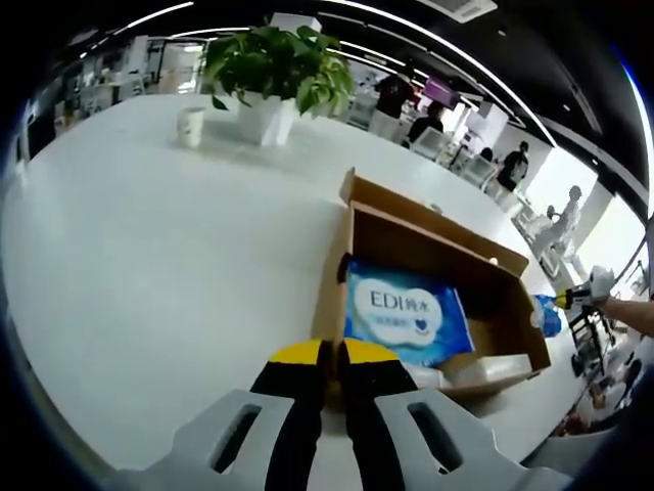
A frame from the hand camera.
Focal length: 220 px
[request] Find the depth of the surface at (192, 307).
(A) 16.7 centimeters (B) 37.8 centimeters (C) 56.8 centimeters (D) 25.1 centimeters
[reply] A
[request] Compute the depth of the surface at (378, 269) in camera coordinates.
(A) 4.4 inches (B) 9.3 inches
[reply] B
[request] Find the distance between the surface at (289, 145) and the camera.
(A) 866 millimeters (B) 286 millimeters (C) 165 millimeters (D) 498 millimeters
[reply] D
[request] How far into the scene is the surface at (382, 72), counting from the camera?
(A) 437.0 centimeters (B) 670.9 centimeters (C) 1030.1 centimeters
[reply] A
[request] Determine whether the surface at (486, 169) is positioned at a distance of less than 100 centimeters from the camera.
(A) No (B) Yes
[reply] A
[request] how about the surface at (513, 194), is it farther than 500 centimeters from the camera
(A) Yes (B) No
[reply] B
